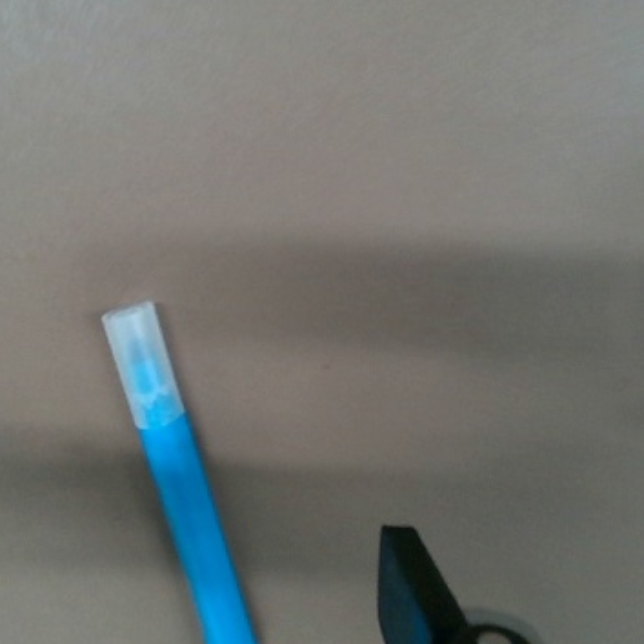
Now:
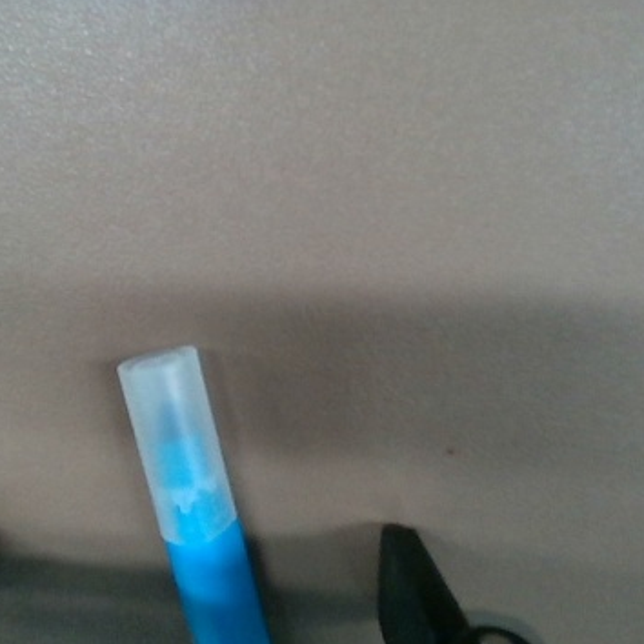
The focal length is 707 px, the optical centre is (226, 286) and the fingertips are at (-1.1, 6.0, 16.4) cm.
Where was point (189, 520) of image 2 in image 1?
[152, 412]
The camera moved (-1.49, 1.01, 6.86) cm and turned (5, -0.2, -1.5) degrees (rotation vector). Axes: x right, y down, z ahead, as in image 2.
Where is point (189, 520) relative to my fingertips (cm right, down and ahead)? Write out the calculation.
Match in image 1: (152, 412)
Lens distortion: small
With the camera's turn undone = (152, 412) rotated by (-5, 0.2, 1.5) degrees = (149, 475)
Shift in y = 475 - 520 = -45 px
Pixels from centre = 475 - 286 = 189 px
Depth = (focal length · move down - pixels from centre · move ahead) / shift = (707 · 1.01 - 189 · 6.86) / (-45) = (714.07 - 1296.54) / (-45) = -582.47 / (-45) = 12.9 cm
Right of the camera = (x - centre x) · depth / focal length = (189 - 226) · 12.9 / 707 = -0.7 cm
Down from the camera = (y - centre y) · depth / focal length = (520 - 286) · 12.9 / 707 = 4.3 cm
From the fingertips = (right, down, depth) - fingertips = (-0.7, 4.3, 12.9) - (-1.1, 6.0, 16.4) = (0.4, -1.7, -3.5) cm
Between the fingers? no
